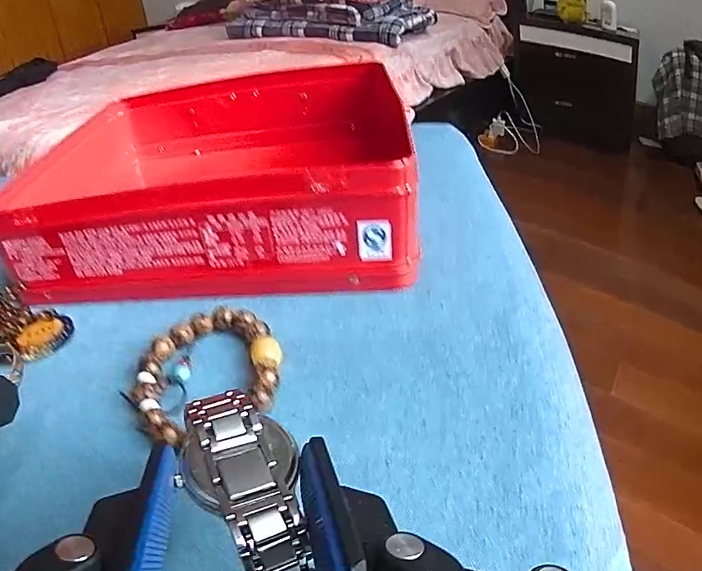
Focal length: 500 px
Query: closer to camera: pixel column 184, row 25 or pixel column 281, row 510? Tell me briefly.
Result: It's pixel column 281, row 510.
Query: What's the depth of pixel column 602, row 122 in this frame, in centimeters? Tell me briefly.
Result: It's 170.7 cm away.
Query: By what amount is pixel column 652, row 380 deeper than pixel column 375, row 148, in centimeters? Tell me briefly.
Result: 45.6 cm behind.
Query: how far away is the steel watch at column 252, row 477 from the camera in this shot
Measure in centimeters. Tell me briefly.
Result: I'd estimate 10.4 cm.
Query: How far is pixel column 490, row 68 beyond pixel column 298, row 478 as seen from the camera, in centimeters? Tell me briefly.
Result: Depth difference is 163.3 cm.
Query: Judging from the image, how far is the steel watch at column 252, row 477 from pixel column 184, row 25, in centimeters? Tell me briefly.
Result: Just about 264.6 cm.
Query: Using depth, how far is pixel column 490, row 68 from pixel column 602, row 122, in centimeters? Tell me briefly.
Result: Close to 47.8 cm.
